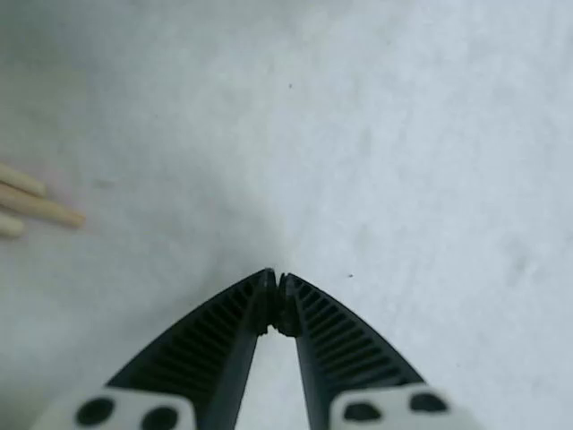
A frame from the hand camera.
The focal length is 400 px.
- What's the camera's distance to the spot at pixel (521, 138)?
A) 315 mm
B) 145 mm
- B)
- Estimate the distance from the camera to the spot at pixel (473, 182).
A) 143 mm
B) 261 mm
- A)
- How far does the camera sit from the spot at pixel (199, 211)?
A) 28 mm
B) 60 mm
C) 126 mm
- C)
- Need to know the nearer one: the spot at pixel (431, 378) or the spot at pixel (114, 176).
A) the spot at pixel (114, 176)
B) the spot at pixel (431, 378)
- A)
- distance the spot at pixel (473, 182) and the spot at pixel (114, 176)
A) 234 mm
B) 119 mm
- B)
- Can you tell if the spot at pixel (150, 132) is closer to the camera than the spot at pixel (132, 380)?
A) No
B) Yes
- A)
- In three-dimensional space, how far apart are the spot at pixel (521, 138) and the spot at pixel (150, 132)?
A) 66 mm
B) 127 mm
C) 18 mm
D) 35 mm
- B)
